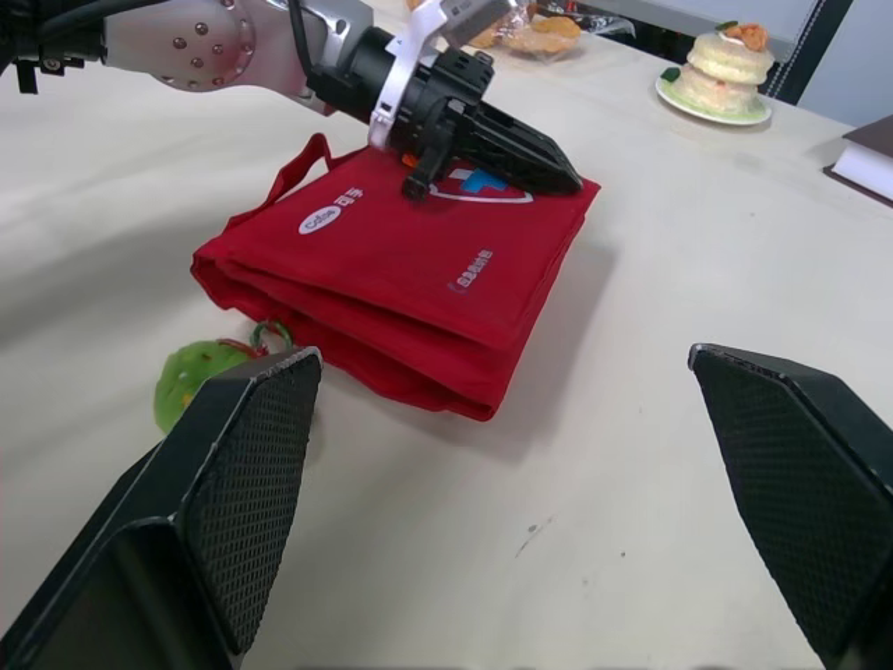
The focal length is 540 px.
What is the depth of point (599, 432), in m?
0.278
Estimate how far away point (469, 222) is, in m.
0.290
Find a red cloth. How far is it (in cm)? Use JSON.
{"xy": [416, 296], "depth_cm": 24.5}
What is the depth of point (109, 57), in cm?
25.9
